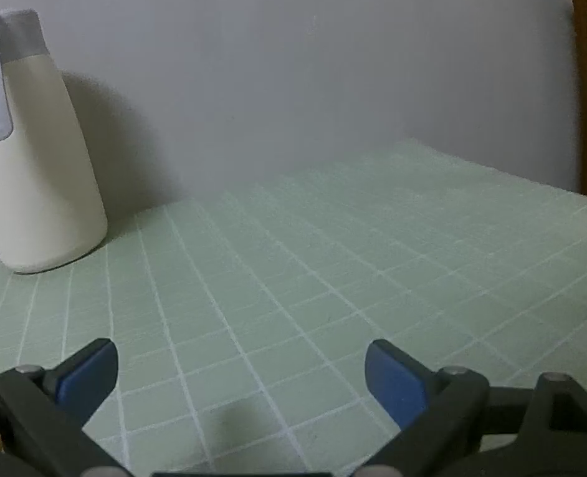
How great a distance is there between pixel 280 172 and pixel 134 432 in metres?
0.458

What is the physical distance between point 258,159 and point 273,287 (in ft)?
1.015

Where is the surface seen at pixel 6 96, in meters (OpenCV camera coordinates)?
(-0.240, -0.122, 0.324)

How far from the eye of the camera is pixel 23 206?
1.282ft

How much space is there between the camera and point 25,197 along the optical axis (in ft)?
1.276

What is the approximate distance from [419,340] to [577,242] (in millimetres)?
167

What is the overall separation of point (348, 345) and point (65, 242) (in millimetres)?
313

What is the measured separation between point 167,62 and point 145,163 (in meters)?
0.130

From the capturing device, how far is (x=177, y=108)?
1.800ft

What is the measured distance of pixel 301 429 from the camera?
19.8 centimetres

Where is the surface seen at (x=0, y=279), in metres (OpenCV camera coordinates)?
(-0.311, 0.044, 0.423)

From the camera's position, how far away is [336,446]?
185mm

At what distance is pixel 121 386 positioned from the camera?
244mm

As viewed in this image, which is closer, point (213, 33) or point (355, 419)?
point (355, 419)

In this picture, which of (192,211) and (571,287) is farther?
(192,211)

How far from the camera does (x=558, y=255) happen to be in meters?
0.294

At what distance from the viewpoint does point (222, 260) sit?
386mm

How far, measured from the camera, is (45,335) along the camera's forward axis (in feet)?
1.002

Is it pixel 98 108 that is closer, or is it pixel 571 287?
pixel 571 287

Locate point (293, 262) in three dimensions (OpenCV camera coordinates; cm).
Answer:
(0.0, 1.9, 36.5)

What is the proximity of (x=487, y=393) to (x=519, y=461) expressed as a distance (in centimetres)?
2.8

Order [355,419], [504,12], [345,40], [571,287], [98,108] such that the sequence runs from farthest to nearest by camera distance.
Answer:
1. [504,12]
2. [345,40]
3. [98,108]
4. [571,287]
5. [355,419]

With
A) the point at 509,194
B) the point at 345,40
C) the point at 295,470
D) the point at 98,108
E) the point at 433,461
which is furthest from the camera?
the point at 345,40
